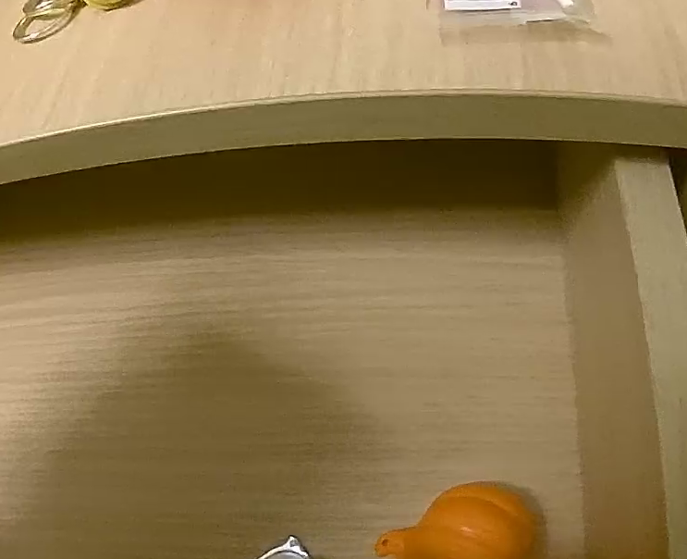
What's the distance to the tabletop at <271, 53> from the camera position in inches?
roughly 8.5 inches
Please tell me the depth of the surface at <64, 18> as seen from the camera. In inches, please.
roughly 9.7 inches
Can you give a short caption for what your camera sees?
Open wooden drawer with an orange object inside
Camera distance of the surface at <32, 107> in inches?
roughly 8.8 inches
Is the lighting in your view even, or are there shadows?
The lighting is uneven, with soft shadows falling across the wooden surfaces.
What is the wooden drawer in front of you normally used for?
Storing things
